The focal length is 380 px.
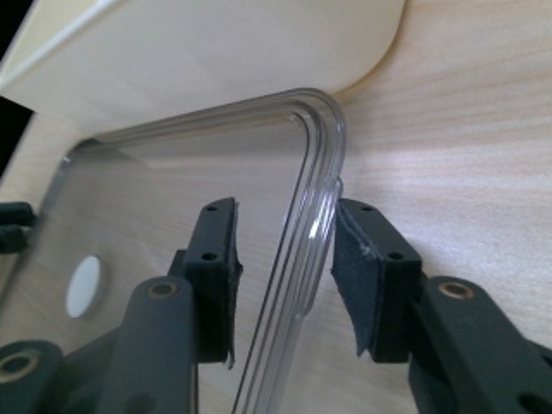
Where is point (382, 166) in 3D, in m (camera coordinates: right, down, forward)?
(0.035, -0.013, 0.126)

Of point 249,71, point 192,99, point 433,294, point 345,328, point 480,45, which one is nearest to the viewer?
point 433,294

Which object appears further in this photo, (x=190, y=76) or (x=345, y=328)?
(x=190, y=76)

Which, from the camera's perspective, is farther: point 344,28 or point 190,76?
point 190,76

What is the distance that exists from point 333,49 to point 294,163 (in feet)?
0.138

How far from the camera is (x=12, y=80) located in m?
0.217

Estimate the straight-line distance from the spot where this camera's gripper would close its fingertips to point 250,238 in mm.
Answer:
35

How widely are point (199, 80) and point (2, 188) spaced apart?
461 mm

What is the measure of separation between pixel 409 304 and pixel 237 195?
4.10 inches

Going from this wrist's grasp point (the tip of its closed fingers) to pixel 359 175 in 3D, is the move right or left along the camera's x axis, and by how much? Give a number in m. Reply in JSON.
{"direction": "right", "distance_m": 0.025}

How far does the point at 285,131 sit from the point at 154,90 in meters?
0.074

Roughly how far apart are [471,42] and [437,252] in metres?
0.070

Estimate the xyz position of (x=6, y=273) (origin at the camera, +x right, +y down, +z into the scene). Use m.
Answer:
(-0.253, 0.062, 0.334)

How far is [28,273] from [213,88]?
239mm

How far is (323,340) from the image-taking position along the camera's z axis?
9.8 cm

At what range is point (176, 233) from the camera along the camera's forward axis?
0.182 metres

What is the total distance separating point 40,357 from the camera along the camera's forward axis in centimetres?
5.3

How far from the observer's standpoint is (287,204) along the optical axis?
0.137m

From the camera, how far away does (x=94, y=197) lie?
259 millimetres

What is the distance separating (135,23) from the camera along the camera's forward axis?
0.130 m

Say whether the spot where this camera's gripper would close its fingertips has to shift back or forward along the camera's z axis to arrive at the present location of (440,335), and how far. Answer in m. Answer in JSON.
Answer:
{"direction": "back", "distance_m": 0.051}

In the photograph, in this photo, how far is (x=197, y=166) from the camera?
19.2 cm

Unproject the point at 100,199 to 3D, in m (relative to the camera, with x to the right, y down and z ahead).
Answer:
(-0.121, -0.005, 0.252)

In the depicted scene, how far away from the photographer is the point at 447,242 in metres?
0.104

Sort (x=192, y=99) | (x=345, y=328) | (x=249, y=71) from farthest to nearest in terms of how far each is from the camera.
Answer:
(x=192, y=99) → (x=249, y=71) → (x=345, y=328)

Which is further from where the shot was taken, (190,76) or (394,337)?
(190,76)

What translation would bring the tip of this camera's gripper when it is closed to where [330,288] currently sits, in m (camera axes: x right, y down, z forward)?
(0.013, 0.016, -0.008)
